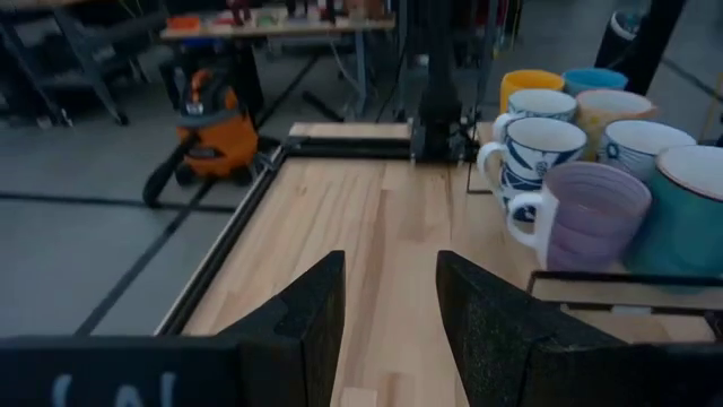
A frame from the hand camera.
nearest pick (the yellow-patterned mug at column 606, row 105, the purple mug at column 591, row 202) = The purple mug
